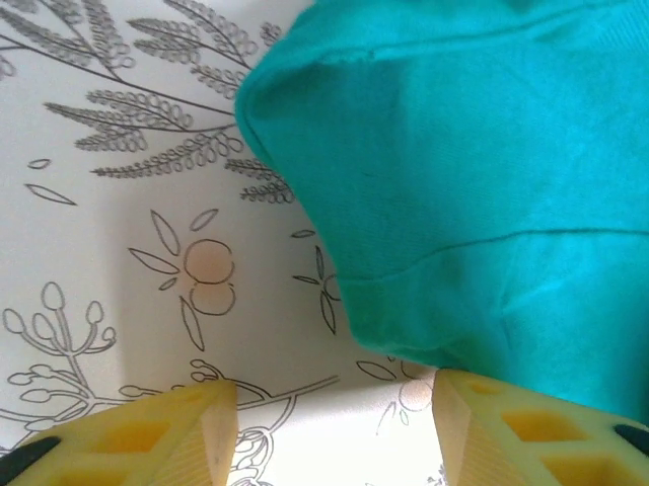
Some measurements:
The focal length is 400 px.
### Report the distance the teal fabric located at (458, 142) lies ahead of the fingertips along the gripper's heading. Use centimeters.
1.5 centimeters

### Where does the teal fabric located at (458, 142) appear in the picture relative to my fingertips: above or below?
Above

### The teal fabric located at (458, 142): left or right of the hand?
Right

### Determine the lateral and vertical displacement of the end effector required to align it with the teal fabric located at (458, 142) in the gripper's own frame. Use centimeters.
2.6 centimeters to the right, 5.5 centimeters up

